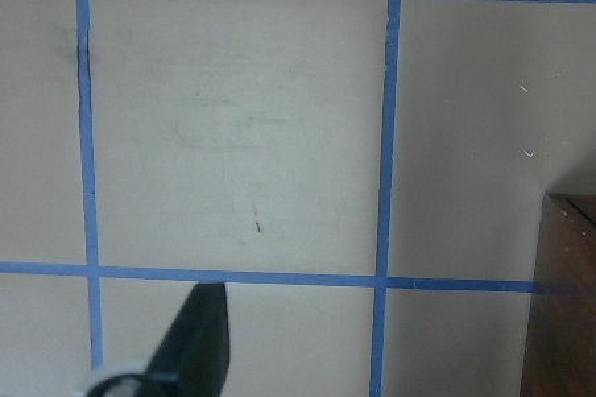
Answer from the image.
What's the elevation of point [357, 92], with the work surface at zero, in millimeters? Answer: 0 mm
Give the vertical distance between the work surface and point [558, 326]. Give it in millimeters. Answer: 61 mm
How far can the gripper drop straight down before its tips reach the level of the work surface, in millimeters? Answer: 326 mm
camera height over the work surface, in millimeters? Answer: 478 mm
